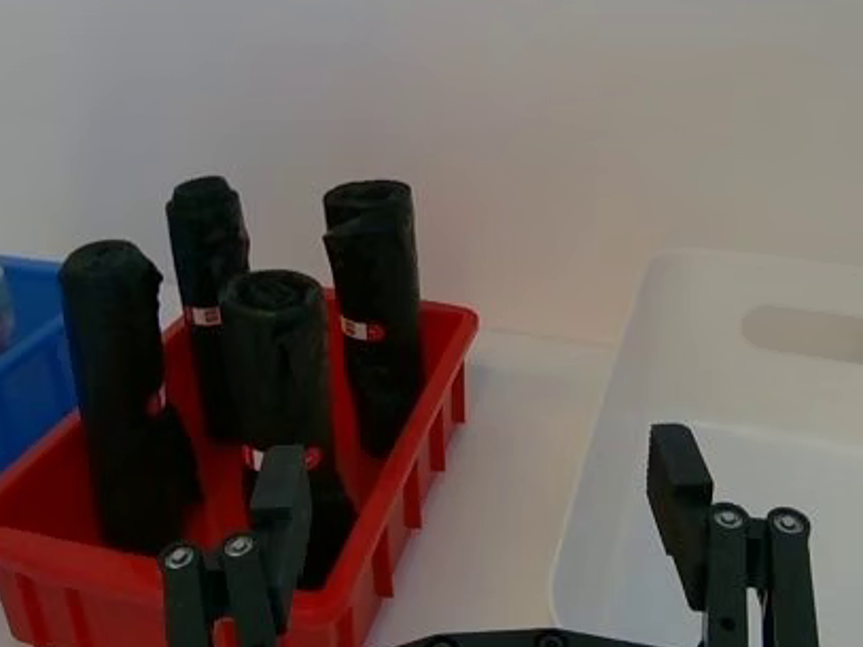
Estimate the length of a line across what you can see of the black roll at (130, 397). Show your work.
Actual size: about 3.7 cm
Opposite edges: (78, 406), (162, 392)
Size in pixels = sqrt((162 - 78)^2 + (406 - 392)^2) = 85 px
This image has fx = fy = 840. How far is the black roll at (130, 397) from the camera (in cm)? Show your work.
Depth = focal length * actual size / size in pixels = 840 * 3.7 / 85 = 36.6 cm
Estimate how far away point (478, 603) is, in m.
0.400
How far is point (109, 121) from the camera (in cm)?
65.4
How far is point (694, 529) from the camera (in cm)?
14.5
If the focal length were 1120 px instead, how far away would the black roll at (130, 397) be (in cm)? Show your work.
Depth = focal length * actual size / size in pixels = 1120 * 3.7 / 85 = 48.8 cm
